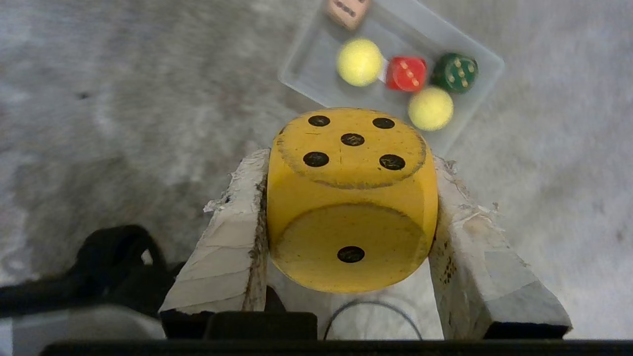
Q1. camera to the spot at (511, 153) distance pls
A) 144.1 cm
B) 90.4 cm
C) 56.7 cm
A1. C

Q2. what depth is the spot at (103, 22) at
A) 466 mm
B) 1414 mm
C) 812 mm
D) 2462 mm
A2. A

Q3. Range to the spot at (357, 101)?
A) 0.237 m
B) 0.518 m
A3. B

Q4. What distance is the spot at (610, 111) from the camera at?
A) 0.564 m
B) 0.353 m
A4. A

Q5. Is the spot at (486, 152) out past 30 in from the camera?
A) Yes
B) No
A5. B

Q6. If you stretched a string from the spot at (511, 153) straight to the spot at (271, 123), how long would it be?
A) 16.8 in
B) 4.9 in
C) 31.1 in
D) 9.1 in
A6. A

